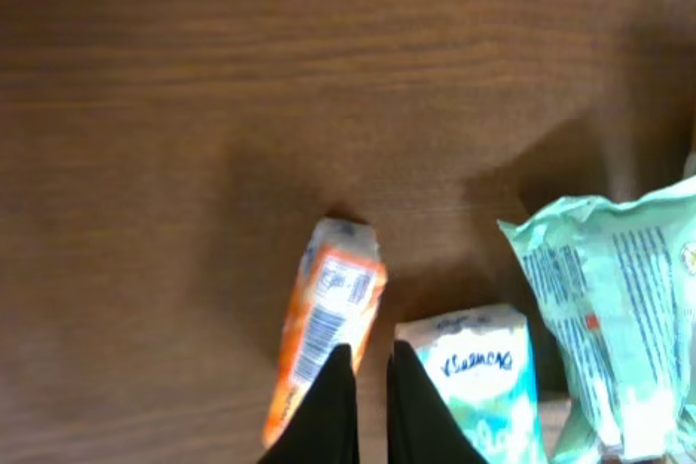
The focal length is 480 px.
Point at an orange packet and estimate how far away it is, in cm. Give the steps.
Position in the image: (326, 329)
Edge pixels: (283, 327), (363, 348)
Apparent size = √((363 - 283)² + (348 - 327)²) = 83 px
Physical size ≈ 3.0 cm
Depth = focal length × physical size / apparent size = 480 × 3.0 / 83 = 17.3 cm
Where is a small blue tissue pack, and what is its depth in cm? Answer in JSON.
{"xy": [472, 384], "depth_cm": 19.3}
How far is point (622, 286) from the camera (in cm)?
18.1
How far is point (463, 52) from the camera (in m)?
0.210
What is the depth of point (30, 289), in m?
0.204
